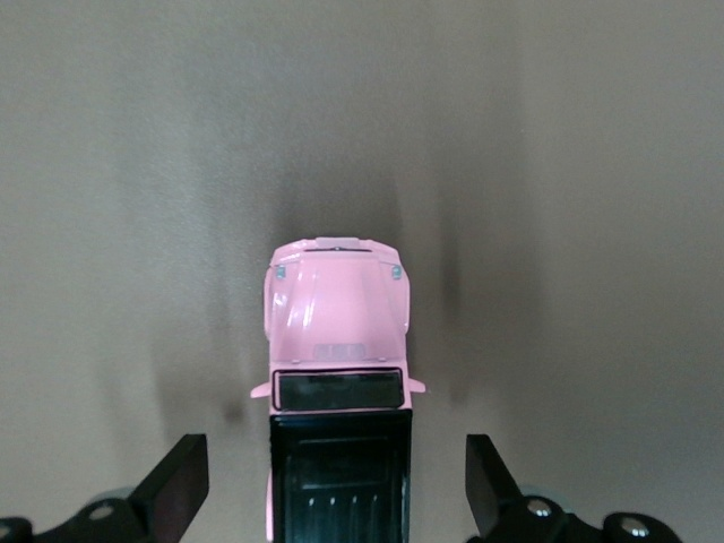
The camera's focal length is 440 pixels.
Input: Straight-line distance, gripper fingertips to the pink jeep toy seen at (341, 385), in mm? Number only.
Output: 41
